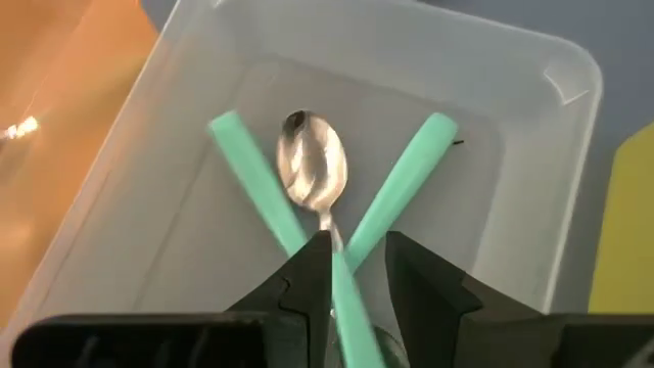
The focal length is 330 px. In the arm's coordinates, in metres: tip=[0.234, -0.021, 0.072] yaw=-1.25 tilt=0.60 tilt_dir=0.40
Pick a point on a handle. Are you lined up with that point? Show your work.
Handle: pixel (430, 143)
Where the gripper would land if lowered vertically: (357, 255)
Error right in the picture ~ 0.042 m
Error up in the picture ~ 0.060 m
Picture right, in the arm's axes = (cos(yaw), sin(yaw)) = (cos(-1.25), sin(-1.25)) = (0.315, -0.949)
Picture up, in the arm's axes = (-sin(yaw), cos(yaw)) = (0.949, 0.315)
Move = error right * picture right + error up * picture up = 0.042 * (0.315, -0.949) + 0.060 * (0.949, 0.315) = (0.070, -0.021) m
Target = tip + move = (0.234, -0.021) + (0.070, -0.021) = (0.304, -0.042) m
Distance to move = sqrt(0.070**2 + (-0.021)**2) = 0.073 m
Lined up (within 0.02 m)? 0.073 >= 0.02, so no
